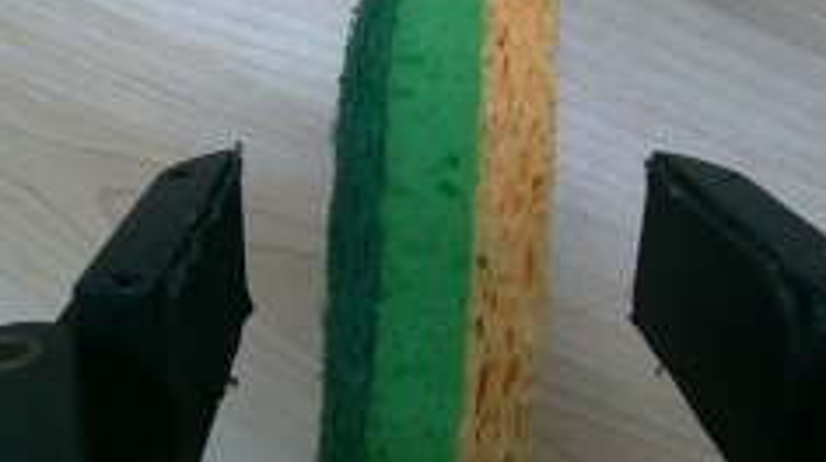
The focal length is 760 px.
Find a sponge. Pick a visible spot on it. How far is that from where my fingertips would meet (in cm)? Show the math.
Where the fingertips would meet: at (436, 201), depth ≈ 11.2 cm
Sponge: at (442, 134), depth ≈ 8.7 cm
Ahead = object depth - fingertip depth = 8.7 - 11.2 = -2.5 cm
Right of the fingertips ≈ -0.1 cm
Down from the fingertips ≈ -0.9 cm
Total distance = √(ahead² + right² + down²) = √((-2.5)² + (-0.1)² + (-0.9)²) = 2.7 cm
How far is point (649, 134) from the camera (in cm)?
18.5
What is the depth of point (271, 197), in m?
0.192
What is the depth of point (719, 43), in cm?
18.5
